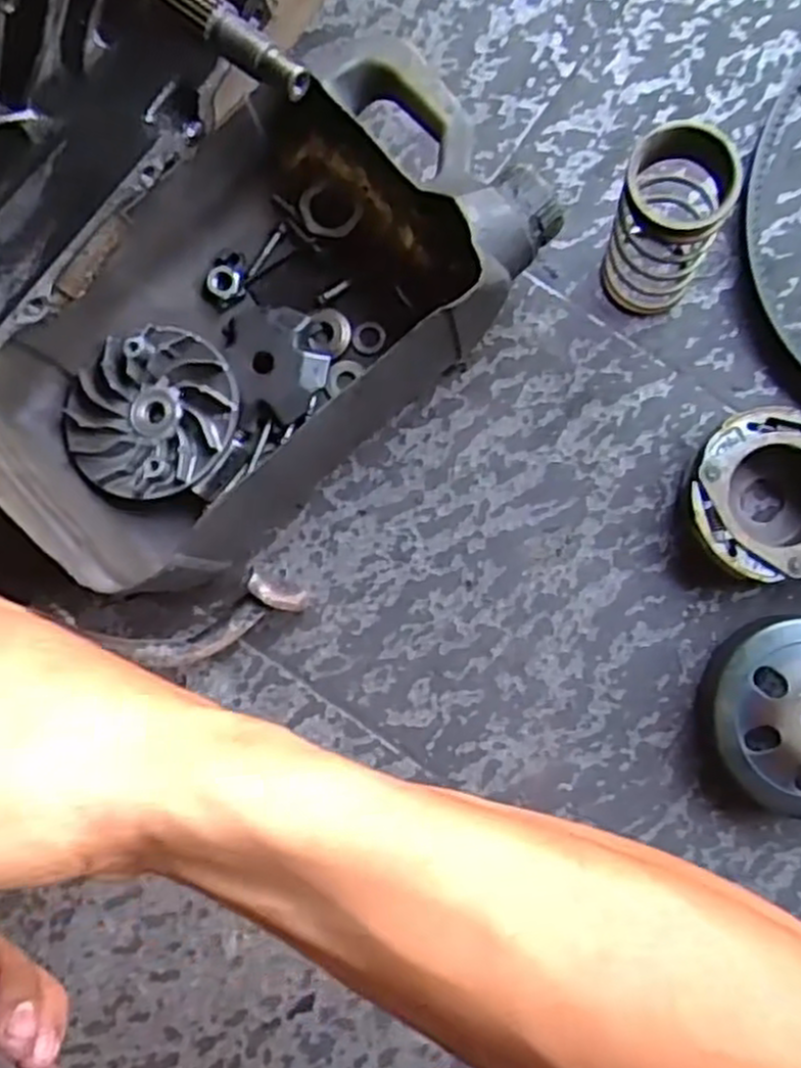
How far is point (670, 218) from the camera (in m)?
0.438
